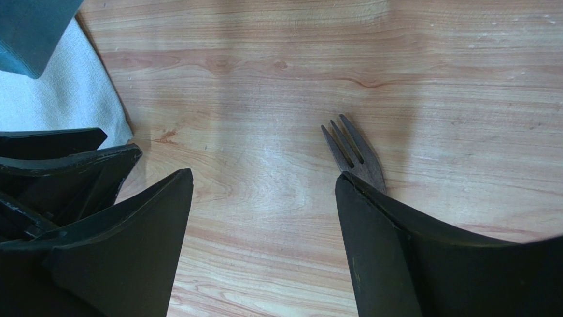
Q: The fork: left or right of the hand? Answer in a sentence.
A: To reach the fork, the hand has to go right.
Q: Is the fingertip distance to the grey-blue cloth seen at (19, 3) shorter than 0.3 meters? Write 1 for yes and 0 for no.
A: 1
Q: How much reach is still needed along the approach axis to get level with the fork? Round it. Answer in a sentence.
A: In the gripper's forward direction, the gap from the tips to the fork measures 0.04 meters.
